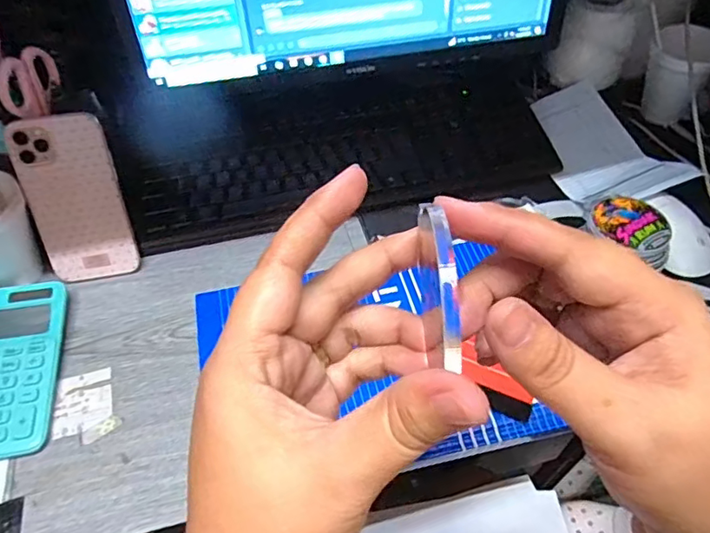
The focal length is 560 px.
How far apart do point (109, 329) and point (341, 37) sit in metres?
0.353

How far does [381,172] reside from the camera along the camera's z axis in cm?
58.4

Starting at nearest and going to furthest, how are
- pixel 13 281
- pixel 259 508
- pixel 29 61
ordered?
pixel 259 508, pixel 29 61, pixel 13 281

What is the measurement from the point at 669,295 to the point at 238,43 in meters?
0.471

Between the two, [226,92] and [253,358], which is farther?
[226,92]

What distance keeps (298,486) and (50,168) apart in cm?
40.8

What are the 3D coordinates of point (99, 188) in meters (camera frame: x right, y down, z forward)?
(-0.219, -0.066, 0.475)

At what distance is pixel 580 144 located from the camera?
0.653m

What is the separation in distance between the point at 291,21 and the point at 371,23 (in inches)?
3.20

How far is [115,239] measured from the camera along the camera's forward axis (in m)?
0.499

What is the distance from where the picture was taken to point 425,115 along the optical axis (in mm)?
615

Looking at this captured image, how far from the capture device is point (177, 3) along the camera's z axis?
0.499 m

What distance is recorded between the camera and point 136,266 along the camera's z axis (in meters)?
0.510

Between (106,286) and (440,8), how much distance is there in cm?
42.0

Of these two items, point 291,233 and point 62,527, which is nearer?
point 291,233

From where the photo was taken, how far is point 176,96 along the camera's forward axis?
54.8cm

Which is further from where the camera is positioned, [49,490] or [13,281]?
[13,281]

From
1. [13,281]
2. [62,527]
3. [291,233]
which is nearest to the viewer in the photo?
[291,233]

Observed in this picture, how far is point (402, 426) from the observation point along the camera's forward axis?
6.08 inches

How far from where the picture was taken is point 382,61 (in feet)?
1.896

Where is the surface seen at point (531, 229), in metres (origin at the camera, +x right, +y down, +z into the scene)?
(0.056, -0.012, 0.178)

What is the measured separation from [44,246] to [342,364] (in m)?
0.387

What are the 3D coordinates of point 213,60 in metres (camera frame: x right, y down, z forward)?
(-0.137, -0.200, 0.537)
